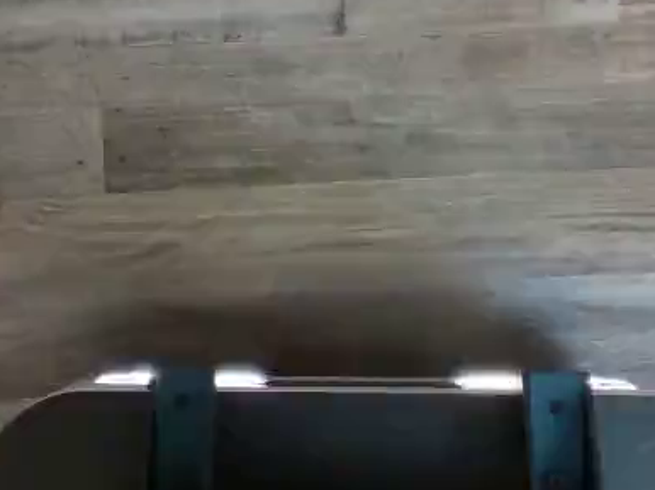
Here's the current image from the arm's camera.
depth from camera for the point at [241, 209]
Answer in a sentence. The distance between the lens and the point at [241, 209] is 99 cm.
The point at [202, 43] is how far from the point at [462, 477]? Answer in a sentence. The direct distance between the point at [462, 477] and the point at [202, 43] works out to 53 cm.
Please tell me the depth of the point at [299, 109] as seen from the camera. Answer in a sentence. The point at [299, 109] lies at roughly 99 cm from the camera.
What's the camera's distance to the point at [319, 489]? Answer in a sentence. In camera coordinates, the point at [319, 489] has a depth of 64 cm.
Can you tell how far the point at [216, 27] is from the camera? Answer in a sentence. In this image, the depth of the point at [216, 27] is roughly 99 cm.
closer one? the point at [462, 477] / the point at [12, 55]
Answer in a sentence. Between the point at [462, 477] and the point at [12, 55], the one that comes first in depth is the point at [462, 477].
